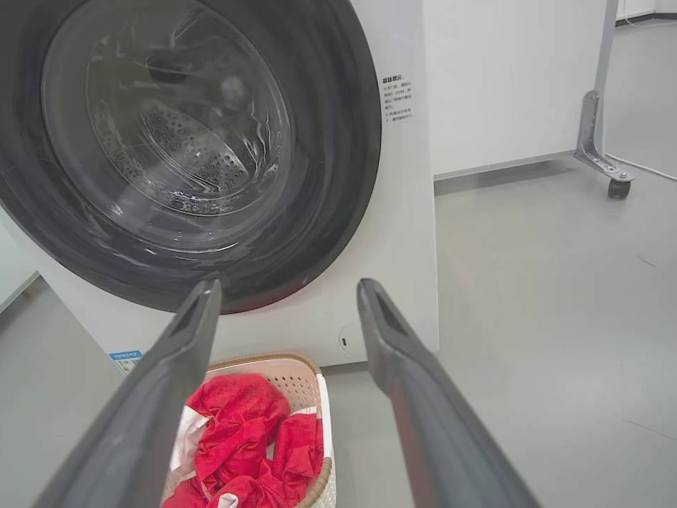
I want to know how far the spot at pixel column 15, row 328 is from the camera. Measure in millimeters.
The spot at pixel column 15, row 328 sits about 1140 millimeters away.
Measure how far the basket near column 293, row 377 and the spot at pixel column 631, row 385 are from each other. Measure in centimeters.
roughly 52.1 centimeters
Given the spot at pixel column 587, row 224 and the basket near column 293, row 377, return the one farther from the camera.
The spot at pixel column 587, row 224.
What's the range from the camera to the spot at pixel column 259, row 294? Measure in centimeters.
49.6 centimeters from the camera.
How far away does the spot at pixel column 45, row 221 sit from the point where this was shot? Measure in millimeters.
That's 437 millimeters.
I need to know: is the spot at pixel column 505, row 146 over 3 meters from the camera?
no
